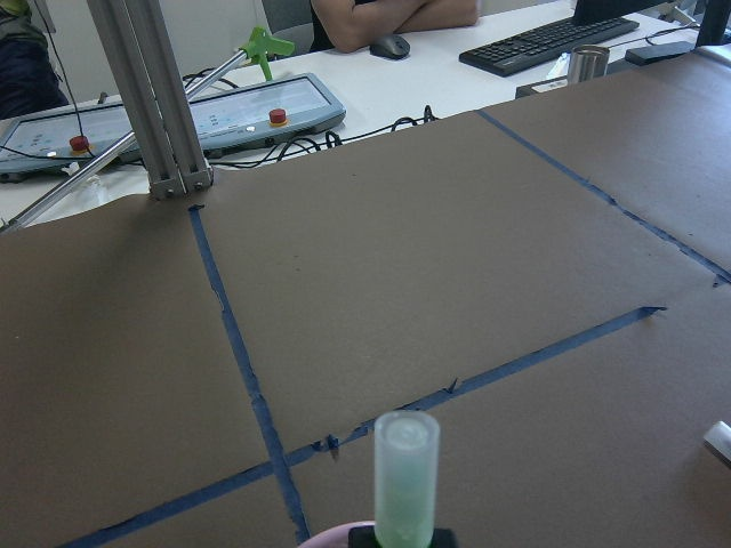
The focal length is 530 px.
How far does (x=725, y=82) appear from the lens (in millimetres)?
744

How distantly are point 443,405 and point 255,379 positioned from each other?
0.461ft

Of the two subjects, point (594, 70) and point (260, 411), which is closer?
point (260, 411)

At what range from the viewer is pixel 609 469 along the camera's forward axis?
32.6 cm

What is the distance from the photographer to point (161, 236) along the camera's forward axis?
1.798 feet

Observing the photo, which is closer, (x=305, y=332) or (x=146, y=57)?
(x=305, y=332)

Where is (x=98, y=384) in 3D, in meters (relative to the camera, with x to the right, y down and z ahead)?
(-0.204, 0.082, 0.406)

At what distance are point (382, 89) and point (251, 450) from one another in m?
0.88

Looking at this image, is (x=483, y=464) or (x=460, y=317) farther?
(x=460, y=317)

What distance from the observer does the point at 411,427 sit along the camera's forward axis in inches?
5.07

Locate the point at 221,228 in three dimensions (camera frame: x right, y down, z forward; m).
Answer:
(-0.151, -0.050, 0.552)

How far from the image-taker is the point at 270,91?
1.03m

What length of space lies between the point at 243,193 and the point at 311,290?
0.19m

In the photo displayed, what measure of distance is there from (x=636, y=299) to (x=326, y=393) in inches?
10.37

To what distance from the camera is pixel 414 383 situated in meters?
0.39

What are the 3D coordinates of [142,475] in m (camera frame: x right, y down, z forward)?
(-0.145, 0.129, 0.344)

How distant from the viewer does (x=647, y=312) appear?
42.4 cm

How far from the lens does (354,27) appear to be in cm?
123.1

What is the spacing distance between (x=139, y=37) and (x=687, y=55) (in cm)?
80.3

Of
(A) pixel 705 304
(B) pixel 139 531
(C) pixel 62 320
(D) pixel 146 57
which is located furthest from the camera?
(D) pixel 146 57

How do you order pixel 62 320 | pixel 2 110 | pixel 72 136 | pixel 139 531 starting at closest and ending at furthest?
pixel 139 531 → pixel 62 320 → pixel 72 136 → pixel 2 110

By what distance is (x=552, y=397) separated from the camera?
0.37 m

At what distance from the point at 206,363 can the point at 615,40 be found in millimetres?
1182
